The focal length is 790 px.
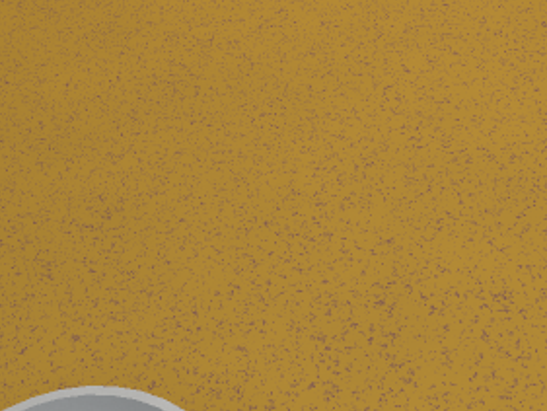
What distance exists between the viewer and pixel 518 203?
0.926 ft

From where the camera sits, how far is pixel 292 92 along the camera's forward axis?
1.143 ft

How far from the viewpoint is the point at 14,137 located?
35.2 centimetres

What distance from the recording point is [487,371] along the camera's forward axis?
9.15 inches

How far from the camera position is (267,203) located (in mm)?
298

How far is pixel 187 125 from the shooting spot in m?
0.341
